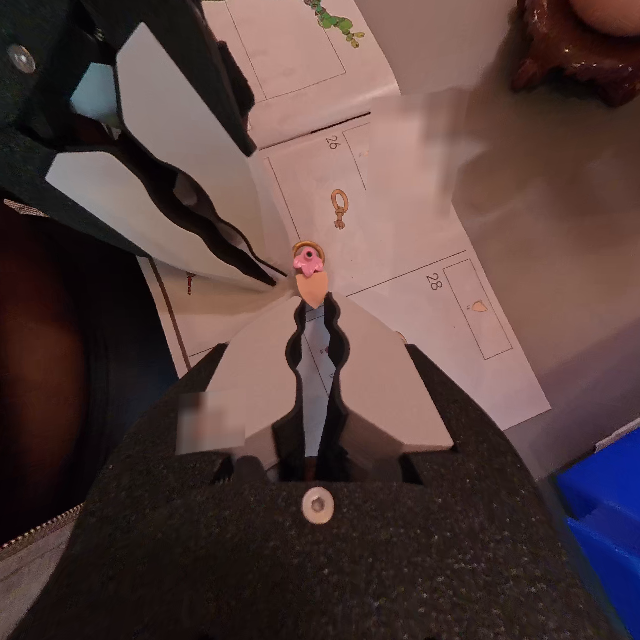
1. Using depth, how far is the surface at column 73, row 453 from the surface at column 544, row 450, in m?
About 0.263 m
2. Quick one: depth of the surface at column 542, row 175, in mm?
About 160 mm
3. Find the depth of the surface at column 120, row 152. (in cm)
About 9.5 cm
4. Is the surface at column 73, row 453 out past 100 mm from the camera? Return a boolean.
True
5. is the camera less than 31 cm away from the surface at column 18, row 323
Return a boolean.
True
